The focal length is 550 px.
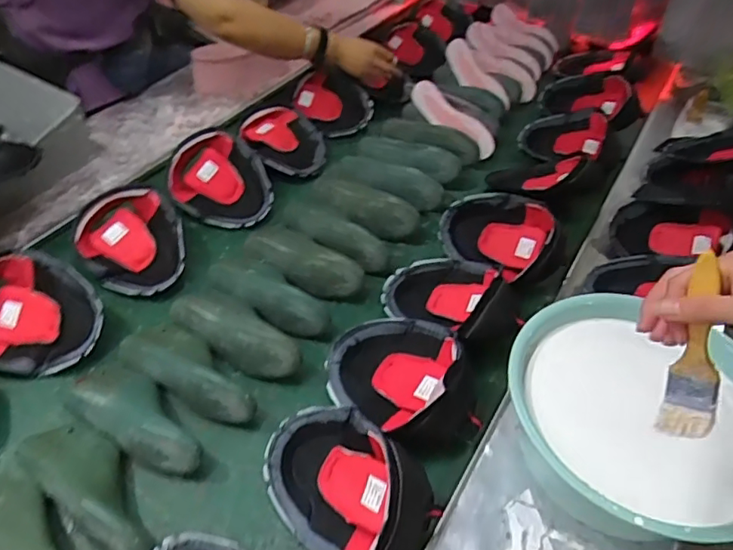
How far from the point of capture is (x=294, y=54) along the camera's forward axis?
3.704 ft

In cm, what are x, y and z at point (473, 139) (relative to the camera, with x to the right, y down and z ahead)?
(22.8, -29.0, 118.5)

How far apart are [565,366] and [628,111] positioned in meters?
0.772

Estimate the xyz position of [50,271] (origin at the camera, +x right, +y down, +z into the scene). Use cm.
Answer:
(-46.2, -0.5, 78.8)

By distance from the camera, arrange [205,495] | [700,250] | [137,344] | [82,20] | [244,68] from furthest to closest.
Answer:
[244,68] → [82,20] → [700,250] → [137,344] → [205,495]

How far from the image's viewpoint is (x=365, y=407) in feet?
2.524

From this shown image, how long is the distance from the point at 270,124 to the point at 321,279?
41.2 centimetres

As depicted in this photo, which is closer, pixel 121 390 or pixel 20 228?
pixel 121 390

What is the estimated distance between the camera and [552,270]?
946 mm

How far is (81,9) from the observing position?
101.7 cm

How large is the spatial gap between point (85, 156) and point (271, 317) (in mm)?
521

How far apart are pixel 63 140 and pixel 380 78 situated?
0.661m

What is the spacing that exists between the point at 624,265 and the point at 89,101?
1025 millimetres

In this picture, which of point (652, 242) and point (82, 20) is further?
point (82, 20)

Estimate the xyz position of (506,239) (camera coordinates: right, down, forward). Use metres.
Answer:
(0.242, -0.061, 0.963)

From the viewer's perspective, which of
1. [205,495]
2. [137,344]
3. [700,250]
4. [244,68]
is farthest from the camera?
[244,68]

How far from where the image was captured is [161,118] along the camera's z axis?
1.150m

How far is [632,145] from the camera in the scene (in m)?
1.167

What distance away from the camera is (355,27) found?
1.591 m

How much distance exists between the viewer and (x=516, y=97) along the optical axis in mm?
1360

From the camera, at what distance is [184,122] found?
116.0 cm

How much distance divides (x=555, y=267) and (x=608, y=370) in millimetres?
258

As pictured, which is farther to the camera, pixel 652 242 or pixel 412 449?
pixel 652 242
